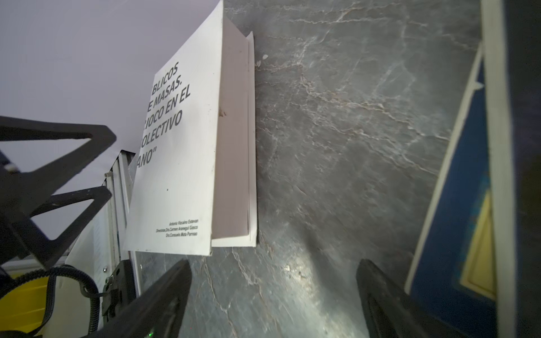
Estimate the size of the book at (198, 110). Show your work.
Physical size ~ 22.2 cm
Endpoints: (189, 254), (205, 19)
Size in the image = sqrt((205 - 189)**2 + (254 - 19)**2) = 236 px
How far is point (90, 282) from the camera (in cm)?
25.4
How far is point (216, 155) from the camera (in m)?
0.146
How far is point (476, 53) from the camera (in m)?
0.103
